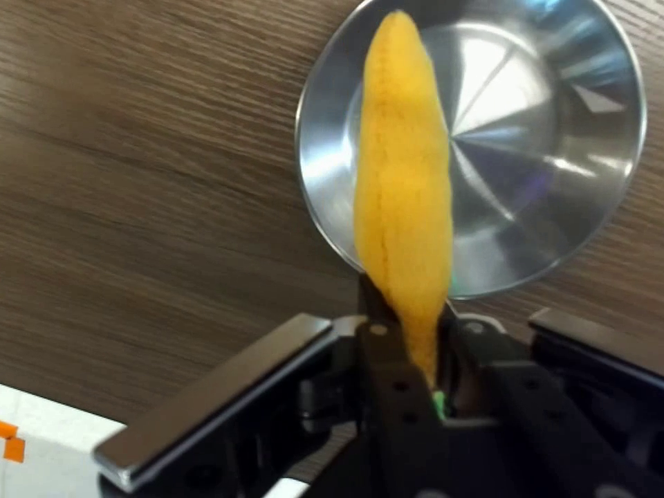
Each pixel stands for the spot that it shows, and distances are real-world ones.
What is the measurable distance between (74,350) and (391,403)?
247 millimetres

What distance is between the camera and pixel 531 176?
23.3cm

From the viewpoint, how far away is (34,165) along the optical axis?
24.9 centimetres

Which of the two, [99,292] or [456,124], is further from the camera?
[99,292]

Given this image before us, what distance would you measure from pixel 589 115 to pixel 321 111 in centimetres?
11.3

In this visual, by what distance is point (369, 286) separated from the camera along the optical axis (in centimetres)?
16.0

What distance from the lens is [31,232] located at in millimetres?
260

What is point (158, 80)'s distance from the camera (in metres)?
0.232

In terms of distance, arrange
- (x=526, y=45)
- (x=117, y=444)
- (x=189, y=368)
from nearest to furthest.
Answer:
(x=117, y=444) → (x=526, y=45) → (x=189, y=368)

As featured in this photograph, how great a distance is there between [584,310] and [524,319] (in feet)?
0.098

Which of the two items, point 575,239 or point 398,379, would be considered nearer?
point 398,379

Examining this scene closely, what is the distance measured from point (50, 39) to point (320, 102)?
127 millimetres

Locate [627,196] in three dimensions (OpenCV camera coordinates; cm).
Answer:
(13.8, -2.4, 24.2)

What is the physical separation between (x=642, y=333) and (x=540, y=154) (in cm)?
11.4

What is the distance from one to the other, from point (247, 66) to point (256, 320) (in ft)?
0.422

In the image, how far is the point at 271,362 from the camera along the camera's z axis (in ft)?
0.362

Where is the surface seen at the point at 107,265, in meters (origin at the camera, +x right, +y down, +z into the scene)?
(-0.119, 0.009, 0.265)

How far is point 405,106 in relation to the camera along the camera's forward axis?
14.7 cm

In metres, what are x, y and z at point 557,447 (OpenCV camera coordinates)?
(0.036, 0.032, 0.082)

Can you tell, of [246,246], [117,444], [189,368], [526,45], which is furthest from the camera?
[189,368]

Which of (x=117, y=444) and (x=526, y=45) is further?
(x=526, y=45)

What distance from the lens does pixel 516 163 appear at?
0.761 feet

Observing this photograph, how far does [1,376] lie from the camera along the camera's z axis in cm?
29.0
